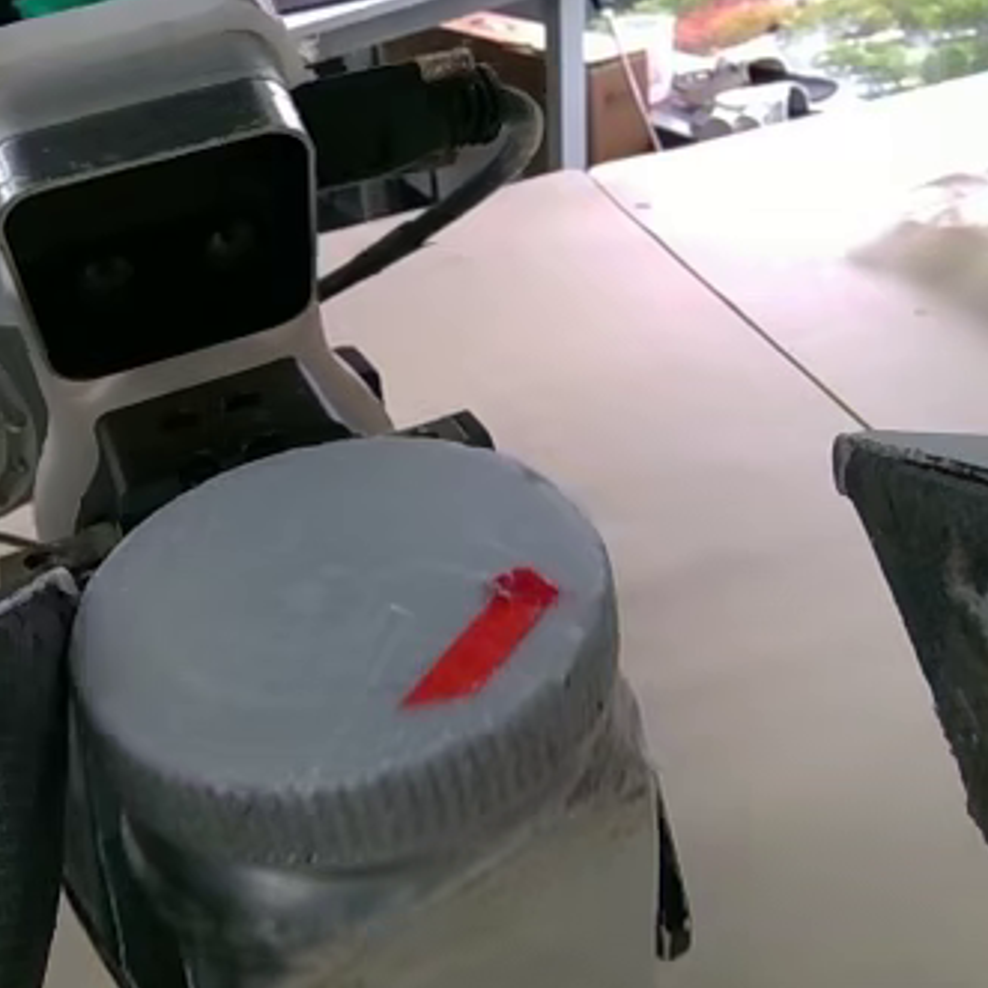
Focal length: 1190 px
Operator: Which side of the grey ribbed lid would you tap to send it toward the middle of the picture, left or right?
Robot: left
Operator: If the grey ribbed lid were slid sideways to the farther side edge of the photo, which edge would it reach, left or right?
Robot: right
